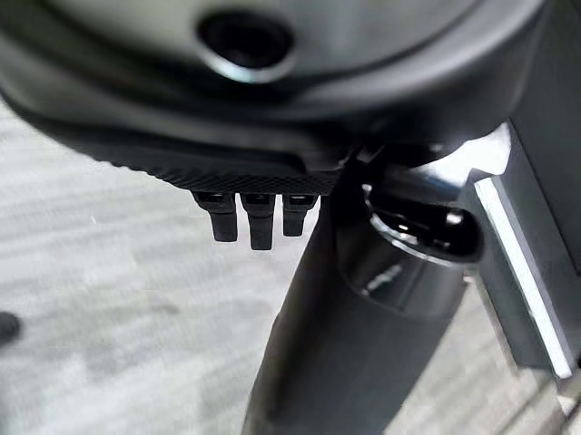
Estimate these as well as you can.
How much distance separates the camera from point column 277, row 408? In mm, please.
108 millimeters
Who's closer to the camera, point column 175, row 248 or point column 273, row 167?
Point column 273, row 167
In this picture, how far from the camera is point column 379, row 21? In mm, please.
44 millimeters
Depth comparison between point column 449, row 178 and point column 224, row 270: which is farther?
Point column 224, row 270
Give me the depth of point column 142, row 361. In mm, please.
538 millimeters
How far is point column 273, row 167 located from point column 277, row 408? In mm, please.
94 millimeters
